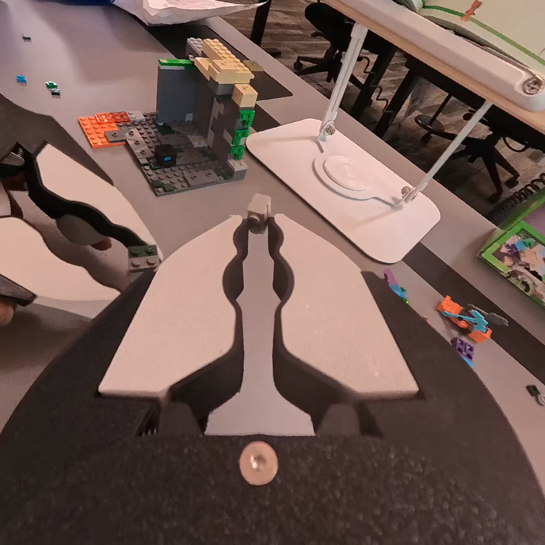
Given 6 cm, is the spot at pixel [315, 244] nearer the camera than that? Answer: no
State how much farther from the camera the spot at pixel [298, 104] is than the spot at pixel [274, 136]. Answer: 8.6 cm
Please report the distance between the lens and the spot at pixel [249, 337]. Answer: 23.4 cm
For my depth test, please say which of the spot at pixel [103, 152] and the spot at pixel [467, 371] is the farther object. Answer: the spot at pixel [103, 152]
